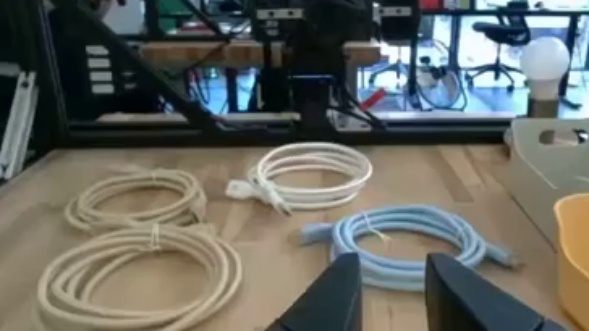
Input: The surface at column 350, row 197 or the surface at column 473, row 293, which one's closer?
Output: surface at column 473, row 293
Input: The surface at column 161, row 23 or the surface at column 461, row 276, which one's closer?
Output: surface at column 461, row 276
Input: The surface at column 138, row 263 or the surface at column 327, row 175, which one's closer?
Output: surface at column 138, row 263
